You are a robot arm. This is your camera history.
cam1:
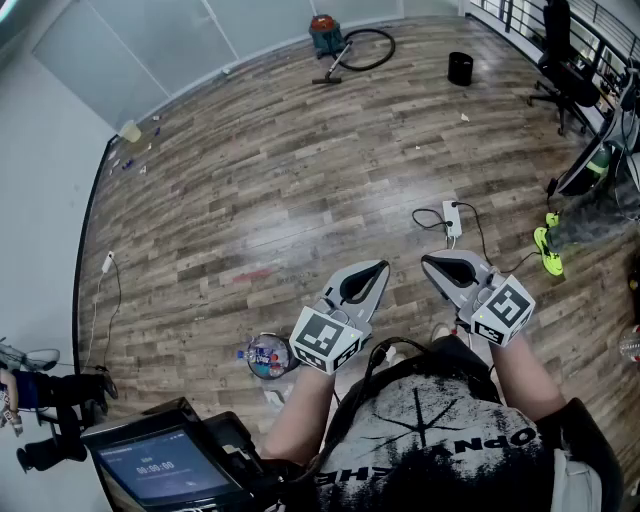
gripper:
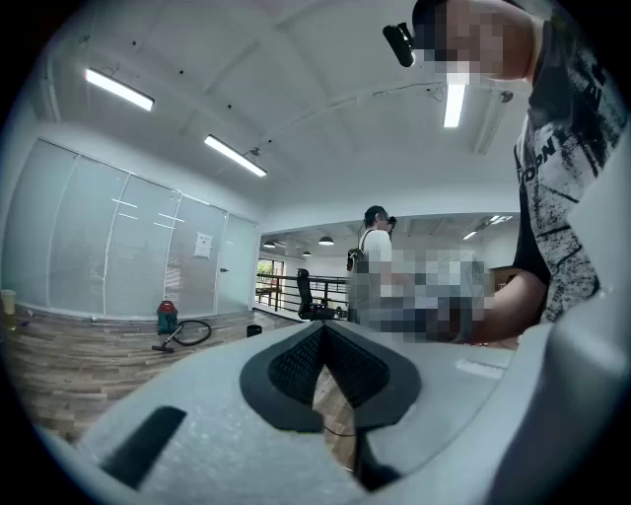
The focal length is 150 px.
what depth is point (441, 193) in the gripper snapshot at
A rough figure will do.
The camera depth at point (441, 193) in the gripper snapshot is 2.0 metres.
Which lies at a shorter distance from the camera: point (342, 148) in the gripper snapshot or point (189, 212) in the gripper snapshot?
Of point (189, 212) in the gripper snapshot and point (342, 148) in the gripper snapshot, the one nearer the lens is point (189, 212) in the gripper snapshot.
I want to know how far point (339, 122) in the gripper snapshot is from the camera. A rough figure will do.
The distance from the camera to point (339, 122) in the gripper snapshot is 2.3 metres.
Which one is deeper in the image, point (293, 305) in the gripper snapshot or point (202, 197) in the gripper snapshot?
Of point (202, 197) in the gripper snapshot and point (293, 305) in the gripper snapshot, the camera is farther from point (293, 305) in the gripper snapshot.
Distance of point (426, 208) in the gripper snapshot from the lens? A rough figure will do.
The depth of point (426, 208) in the gripper snapshot is 2.1 metres.
